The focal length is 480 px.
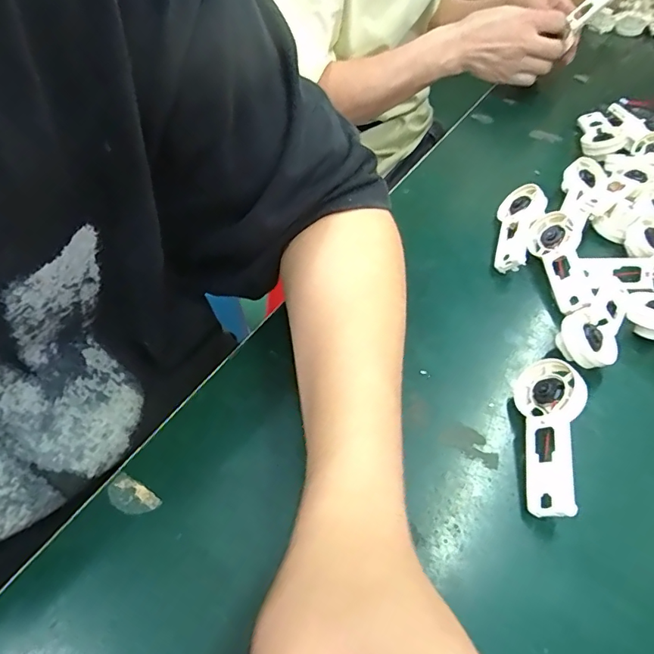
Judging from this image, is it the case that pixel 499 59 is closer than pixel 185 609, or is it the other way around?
pixel 185 609

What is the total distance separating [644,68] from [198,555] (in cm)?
96.0

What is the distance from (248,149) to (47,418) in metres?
0.205

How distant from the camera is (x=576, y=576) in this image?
24.1 cm

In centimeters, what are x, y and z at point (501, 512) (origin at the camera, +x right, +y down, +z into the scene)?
(9.6, 10.1, 26.2)

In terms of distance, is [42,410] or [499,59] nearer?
[42,410]

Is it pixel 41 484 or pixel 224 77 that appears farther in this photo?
pixel 41 484

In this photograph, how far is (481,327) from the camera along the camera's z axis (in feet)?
1.159

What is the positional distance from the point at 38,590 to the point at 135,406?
12.5cm

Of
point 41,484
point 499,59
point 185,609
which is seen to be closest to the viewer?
point 185,609

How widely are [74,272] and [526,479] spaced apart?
278 millimetres

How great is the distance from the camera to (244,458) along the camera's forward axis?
274mm

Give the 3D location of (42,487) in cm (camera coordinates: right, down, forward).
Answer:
(-16.6, 9.4, 27.9)

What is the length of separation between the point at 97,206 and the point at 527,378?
0.270 metres

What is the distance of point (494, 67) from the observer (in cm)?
56.2

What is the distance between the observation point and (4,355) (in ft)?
0.907

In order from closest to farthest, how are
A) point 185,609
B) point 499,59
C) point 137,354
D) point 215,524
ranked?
1. point 185,609
2. point 215,524
3. point 137,354
4. point 499,59

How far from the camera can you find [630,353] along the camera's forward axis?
1.125 ft

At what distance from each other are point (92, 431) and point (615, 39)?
89.9 centimetres

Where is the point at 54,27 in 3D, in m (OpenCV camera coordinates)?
(-0.103, -0.113, 0.180)

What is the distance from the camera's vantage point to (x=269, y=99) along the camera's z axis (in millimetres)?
252

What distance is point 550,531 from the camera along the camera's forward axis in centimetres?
25.7

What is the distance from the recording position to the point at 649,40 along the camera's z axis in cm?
72.3
